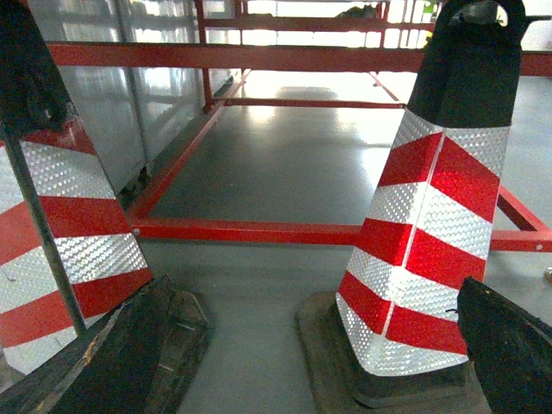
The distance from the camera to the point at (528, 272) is 92.2 cm.
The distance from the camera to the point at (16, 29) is 38.1 cm.
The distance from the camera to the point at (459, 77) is 39.3 cm.
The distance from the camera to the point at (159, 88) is 132.7 cm.
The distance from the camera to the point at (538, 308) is 81.7 cm.
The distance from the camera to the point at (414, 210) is 45.7 cm.
